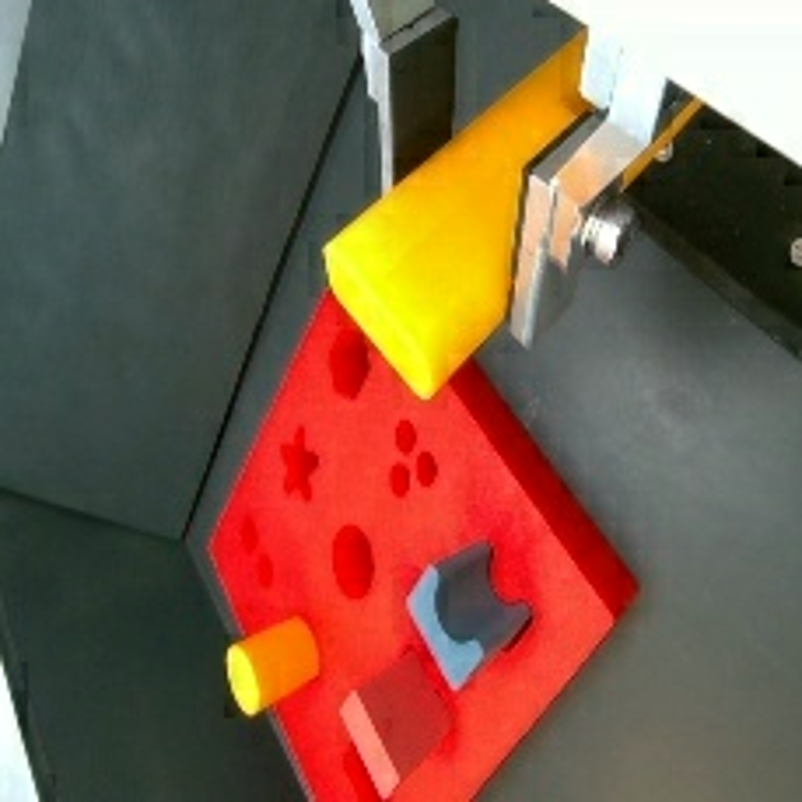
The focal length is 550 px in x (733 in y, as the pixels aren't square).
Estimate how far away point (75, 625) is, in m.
0.454
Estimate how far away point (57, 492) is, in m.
0.502
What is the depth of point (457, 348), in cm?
13.5
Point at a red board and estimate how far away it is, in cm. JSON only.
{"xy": [351, 485], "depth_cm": 34.9}
